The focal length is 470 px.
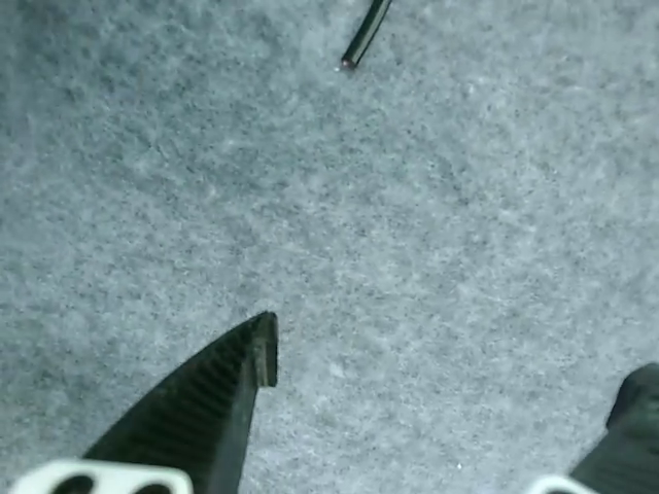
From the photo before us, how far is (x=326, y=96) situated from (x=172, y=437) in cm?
11.2

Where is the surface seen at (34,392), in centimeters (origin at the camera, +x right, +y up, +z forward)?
(-11.0, -5.7, 17.9)

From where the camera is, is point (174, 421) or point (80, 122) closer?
point (174, 421)

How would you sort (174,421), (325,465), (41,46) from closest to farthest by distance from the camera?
(174,421) < (41,46) < (325,465)

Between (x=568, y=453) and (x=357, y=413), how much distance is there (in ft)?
0.30

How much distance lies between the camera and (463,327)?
0.18 metres

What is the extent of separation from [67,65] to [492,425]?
0.21 m

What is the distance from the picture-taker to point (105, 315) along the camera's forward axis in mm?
172

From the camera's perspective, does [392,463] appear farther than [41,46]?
Yes

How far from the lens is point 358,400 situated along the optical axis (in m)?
0.19

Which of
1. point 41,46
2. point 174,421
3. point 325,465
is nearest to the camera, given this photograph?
point 174,421

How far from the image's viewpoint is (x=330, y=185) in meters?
0.16

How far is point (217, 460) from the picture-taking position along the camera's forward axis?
0.08m

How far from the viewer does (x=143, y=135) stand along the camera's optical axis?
0.512 ft

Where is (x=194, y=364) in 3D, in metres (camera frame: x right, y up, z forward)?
(-0.029, -0.027, 0.106)

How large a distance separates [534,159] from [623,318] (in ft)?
0.24

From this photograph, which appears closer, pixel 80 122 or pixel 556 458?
pixel 80 122

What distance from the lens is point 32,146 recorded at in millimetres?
157

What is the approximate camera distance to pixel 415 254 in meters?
0.17

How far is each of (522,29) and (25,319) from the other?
20.2 cm

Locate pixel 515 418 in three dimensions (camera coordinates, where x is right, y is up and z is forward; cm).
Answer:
(7.9, -7.1, 19.2)

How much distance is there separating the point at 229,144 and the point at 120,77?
4.0cm

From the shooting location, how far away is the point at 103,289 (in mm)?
170
